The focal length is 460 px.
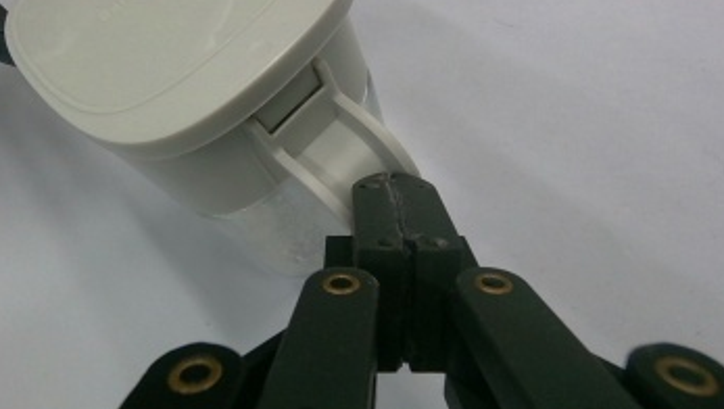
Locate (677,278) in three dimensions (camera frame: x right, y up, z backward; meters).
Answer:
(0.107, -0.025, -0.156)

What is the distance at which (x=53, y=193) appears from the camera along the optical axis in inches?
9.47

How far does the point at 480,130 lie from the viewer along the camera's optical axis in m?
0.198

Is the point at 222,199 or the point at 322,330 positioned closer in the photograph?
the point at 322,330

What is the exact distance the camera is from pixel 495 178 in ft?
0.612

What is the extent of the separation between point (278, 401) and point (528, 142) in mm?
168

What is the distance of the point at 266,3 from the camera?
9.4 cm

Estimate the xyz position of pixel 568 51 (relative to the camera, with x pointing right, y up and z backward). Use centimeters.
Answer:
(9.4, 7.0, -20.5)

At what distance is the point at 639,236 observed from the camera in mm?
165

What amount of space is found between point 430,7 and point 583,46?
0.078m

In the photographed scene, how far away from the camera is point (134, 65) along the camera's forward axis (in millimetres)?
97

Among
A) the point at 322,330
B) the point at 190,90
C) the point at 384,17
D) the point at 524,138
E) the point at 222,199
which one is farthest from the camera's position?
the point at 384,17

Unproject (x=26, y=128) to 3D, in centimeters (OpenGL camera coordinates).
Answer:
(-20.4, 4.6, -26.8)

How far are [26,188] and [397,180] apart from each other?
0.805 ft

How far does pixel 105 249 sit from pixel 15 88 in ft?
0.513

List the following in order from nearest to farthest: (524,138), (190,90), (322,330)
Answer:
(322,330) < (190,90) < (524,138)

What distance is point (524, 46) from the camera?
211 millimetres

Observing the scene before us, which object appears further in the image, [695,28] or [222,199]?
[695,28]

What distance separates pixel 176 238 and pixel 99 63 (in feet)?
0.400

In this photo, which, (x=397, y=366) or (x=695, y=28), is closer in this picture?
(x=397, y=366)

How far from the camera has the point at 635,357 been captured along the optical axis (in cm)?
5.9

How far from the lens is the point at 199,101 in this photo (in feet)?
0.291
